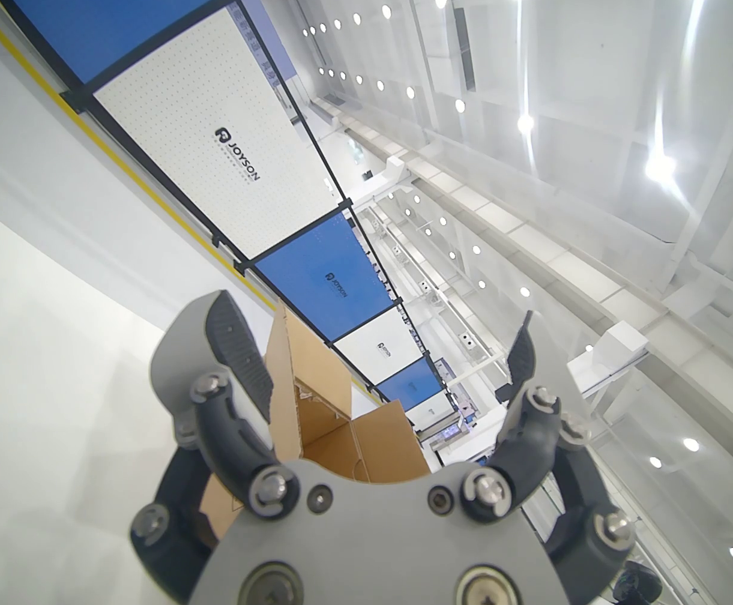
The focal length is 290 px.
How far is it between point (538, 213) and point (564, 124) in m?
2.483

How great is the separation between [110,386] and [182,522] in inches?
15.95

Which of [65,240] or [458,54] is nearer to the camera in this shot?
[65,240]

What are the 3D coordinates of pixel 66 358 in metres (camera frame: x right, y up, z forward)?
(-0.370, -0.069, 0.347)

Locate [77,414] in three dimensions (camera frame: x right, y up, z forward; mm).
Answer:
(-336, -130, 327)

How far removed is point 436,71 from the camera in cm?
858.6

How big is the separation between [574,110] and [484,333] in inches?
275.98

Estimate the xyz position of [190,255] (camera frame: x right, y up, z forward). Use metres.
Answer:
(-1.232, 0.329, 2.013)

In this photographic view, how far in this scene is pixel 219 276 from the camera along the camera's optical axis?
224.0cm

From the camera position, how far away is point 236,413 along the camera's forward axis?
10.1 centimetres

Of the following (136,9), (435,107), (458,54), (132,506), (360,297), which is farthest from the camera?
(435,107)

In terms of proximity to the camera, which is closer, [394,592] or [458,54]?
[394,592]

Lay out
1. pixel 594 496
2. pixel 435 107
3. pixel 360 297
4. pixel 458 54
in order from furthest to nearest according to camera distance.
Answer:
pixel 435 107 → pixel 458 54 → pixel 360 297 → pixel 594 496

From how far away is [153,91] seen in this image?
1.761m

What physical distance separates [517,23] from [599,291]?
6799 millimetres

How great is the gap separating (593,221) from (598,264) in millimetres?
1217

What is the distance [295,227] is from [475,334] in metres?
9.084

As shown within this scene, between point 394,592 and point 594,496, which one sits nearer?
point 394,592

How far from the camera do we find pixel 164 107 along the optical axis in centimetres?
182.6

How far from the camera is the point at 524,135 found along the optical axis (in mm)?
7625

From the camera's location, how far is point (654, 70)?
4.583m

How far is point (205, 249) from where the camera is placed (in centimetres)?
227.2

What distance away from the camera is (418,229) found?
12.248m
